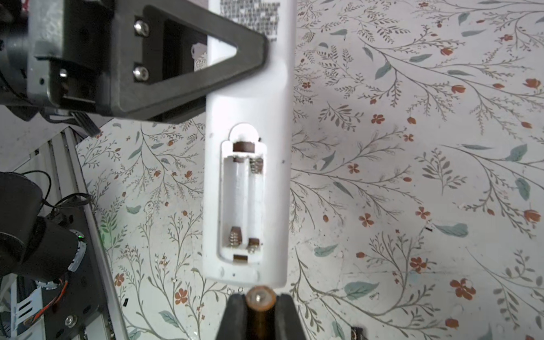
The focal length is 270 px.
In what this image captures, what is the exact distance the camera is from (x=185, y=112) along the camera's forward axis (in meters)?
0.171

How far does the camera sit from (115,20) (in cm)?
12.8

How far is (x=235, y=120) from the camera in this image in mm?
143

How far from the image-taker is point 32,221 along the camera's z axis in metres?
0.293

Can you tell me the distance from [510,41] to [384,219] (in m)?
0.306

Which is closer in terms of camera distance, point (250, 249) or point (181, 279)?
point (250, 249)

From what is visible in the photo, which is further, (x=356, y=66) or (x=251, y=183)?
(x=356, y=66)

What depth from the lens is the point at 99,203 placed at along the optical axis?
0.417 m

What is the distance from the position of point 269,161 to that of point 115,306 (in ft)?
0.968

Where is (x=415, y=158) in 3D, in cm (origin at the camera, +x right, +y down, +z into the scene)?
(16.4, -1.4, 32.0)

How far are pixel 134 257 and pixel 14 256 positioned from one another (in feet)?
0.385

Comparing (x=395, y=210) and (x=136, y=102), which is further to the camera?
(x=395, y=210)

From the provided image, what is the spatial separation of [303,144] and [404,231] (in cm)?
15.6

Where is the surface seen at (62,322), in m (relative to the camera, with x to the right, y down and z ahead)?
(-0.241, 0.163, 0.314)

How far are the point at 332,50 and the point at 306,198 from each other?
27.0 centimetres

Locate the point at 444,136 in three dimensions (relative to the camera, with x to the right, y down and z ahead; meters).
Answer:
(0.201, -0.037, 0.325)

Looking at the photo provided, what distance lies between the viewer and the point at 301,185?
341 mm

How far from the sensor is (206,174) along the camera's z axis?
14.9 cm

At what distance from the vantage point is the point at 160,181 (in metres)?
0.408

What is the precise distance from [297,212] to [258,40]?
0.722 ft

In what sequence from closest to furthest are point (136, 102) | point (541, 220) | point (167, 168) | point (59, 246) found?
point (136, 102), point (541, 220), point (59, 246), point (167, 168)

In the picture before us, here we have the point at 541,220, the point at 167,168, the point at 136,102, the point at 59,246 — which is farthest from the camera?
the point at 167,168

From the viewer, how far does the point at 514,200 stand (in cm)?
27.1
